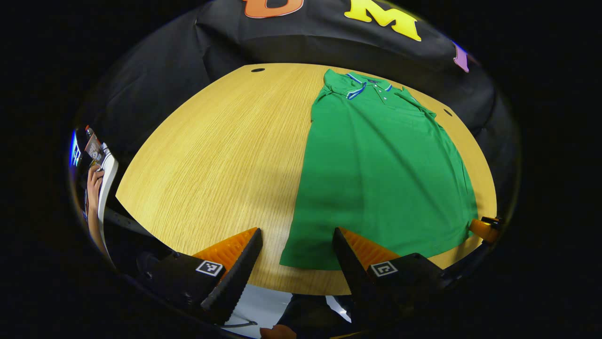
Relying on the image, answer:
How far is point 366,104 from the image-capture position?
0.268 meters

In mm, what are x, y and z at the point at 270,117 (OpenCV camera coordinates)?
(-51, -106, 239)

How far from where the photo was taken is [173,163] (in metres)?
0.181

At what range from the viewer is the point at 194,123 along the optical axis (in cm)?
23.7

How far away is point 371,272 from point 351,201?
99mm

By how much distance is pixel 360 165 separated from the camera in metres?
0.181

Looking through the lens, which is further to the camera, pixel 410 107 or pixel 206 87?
pixel 206 87

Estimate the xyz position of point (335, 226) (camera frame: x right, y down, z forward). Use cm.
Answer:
(3.5, 6.3, 14.1)

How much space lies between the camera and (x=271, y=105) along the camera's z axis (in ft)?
0.855

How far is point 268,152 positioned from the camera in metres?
0.195

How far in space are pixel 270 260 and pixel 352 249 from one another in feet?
0.263

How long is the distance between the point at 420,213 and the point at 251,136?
0.882 feet

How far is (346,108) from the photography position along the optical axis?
0.253 meters

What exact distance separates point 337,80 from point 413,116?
0.741ft

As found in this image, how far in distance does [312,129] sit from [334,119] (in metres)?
0.048

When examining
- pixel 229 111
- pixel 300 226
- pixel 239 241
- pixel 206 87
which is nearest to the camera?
pixel 239 241

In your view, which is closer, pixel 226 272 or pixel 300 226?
pixel 226 272

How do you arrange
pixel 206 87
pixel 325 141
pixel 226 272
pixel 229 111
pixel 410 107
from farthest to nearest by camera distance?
pixel 206 87 > pixel 410 107 > pixel 229 111 > pixel 325 141 > pixel 226 272

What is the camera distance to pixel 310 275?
114 millimetres

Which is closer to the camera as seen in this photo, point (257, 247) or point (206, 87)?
point (257, 247)

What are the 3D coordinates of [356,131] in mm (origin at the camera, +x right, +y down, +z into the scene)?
(88, -71, 217)

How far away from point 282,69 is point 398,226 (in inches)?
23.24

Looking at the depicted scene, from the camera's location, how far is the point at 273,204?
15.6 centimetres
